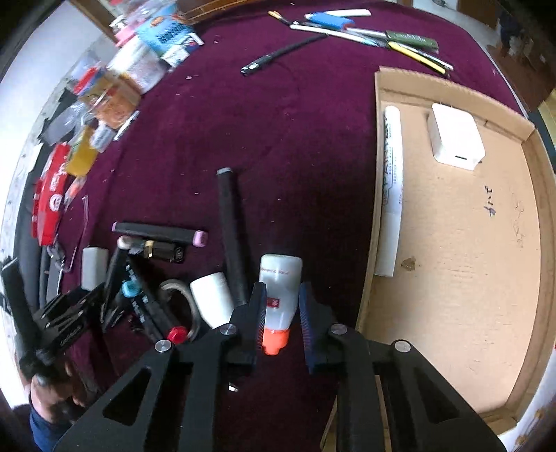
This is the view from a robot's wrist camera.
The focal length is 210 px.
Q1. How far do you reckon the surface at (153, 377) is from the surface at (275, 386) in inches?
A1. approx. 4.8 inches

Q2. Depth estimate for the surface at (267, 262), please. Use inches.
A2. approx. 5.0 inches

Q3. Of the two, the surface at (275, 386) and the surface at (178, 271), which one is farther back?
A3. the surface at (178, 271)

Q4. Distance between the surface at (267, 262) and the surface at (301, 217) please
Use inches.
A4. approx. 2.0 inches

